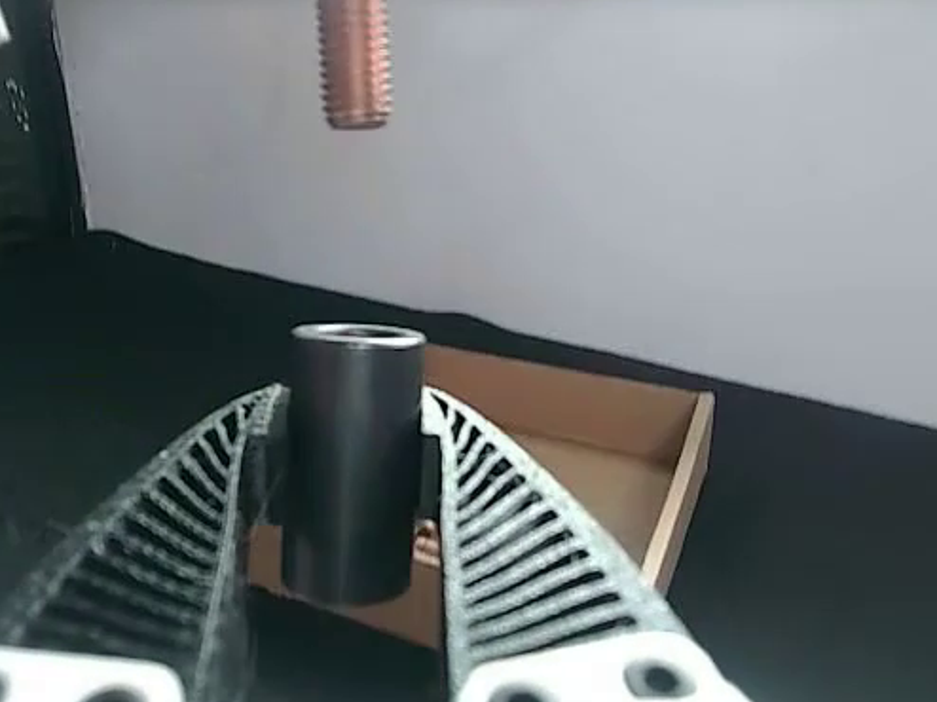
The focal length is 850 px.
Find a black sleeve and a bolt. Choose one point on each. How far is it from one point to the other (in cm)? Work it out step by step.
Black sleeve: at (359, 465), depth ≈ 12.5 cm
Bolt: at (348, 0), depth ≈ 11.9 cm
Difference in the image plane ≈ 6.6 cm
Depth difference = 12.5 - 11.9 = 0.6 cm
Straight-line distance = √(difference in the image plane² + depth difference²) = √(6.6² + 0.6²) = 6.6 cm
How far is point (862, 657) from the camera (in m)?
0.289
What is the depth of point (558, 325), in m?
0.542
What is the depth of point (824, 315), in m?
0.451
